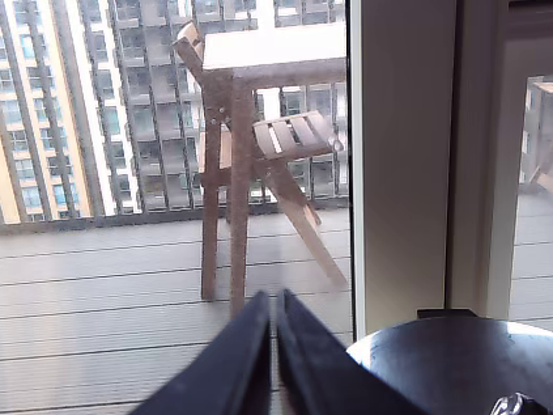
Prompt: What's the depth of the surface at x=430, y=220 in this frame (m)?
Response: 0.694 meters

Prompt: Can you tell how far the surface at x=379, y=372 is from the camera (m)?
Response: 0.536 meters

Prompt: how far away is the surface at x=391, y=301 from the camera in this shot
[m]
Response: 0.735 meters

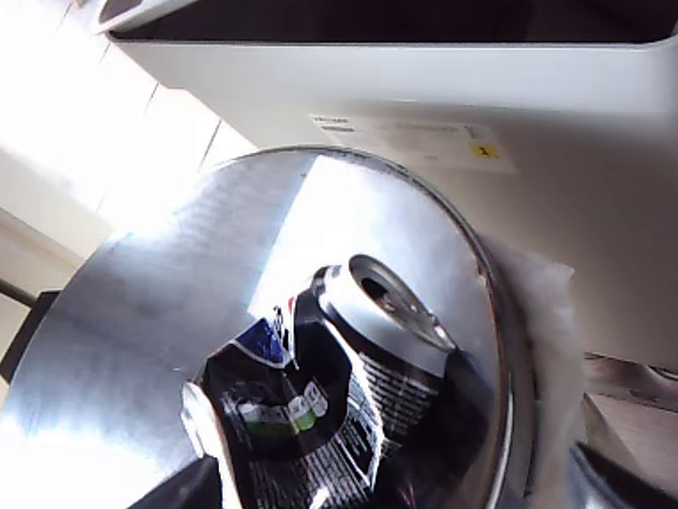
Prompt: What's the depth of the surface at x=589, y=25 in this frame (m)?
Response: 0.589 meters

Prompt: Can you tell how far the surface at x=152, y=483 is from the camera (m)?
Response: 0.378 meters

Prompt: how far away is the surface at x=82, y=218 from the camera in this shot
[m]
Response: 0.677 meters

